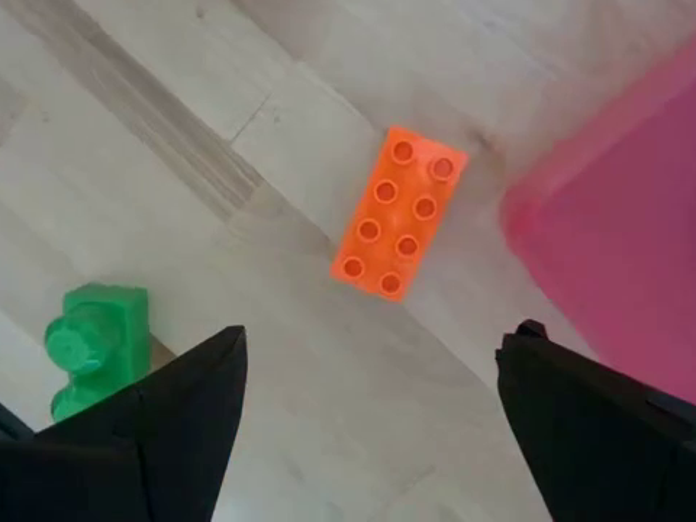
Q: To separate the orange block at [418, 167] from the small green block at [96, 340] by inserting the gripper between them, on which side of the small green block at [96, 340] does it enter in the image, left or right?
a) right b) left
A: a
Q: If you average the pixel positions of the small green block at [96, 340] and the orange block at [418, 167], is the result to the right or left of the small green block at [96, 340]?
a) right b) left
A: a
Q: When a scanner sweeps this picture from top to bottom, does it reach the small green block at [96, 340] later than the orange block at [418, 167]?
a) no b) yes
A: b
